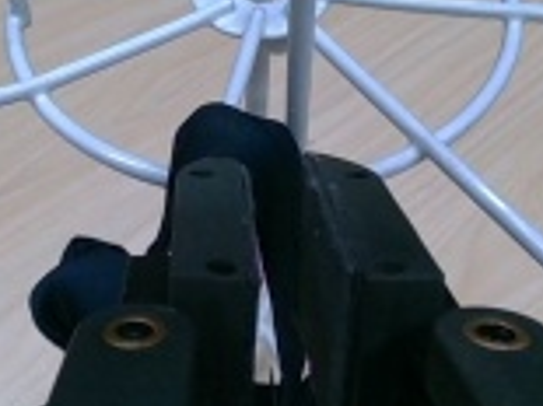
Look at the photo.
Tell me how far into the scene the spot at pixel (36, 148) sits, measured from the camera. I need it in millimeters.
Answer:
Approx. 381 mm.
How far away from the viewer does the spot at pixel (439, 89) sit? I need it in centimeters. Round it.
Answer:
Approx. 42 cm.
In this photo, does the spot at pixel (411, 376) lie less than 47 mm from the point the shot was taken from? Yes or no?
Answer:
No.
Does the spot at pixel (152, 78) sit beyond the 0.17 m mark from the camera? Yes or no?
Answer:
Yes.
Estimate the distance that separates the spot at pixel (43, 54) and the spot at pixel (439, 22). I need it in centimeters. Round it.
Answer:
Approx. 23 cm.
